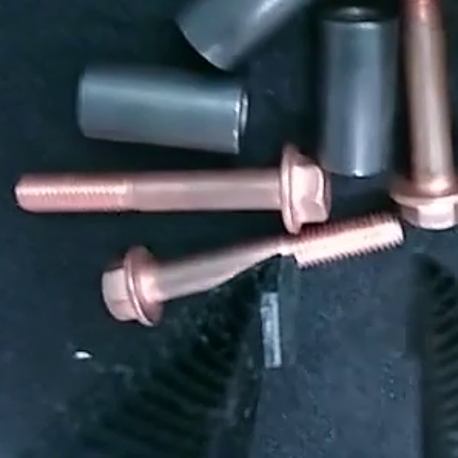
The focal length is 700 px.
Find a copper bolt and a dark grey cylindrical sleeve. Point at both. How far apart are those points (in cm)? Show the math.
Copper bolt: at (141, 282), depth ≈ 17.9 cm
Dark grey cylindrical sleeve: at (154, 105), depth ≈ 15.4 cm
Gap across the image ≈ 4.4 cm
Depth gap = 17.9 − 15.4 = 2.5 cm
Straight-line distance = √(gap across the image² + depth gap²) = √(4.4² + 2.5²) = 5.1 cm
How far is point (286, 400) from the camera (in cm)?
21.5
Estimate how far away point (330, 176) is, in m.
0.180
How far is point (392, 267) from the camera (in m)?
0.191
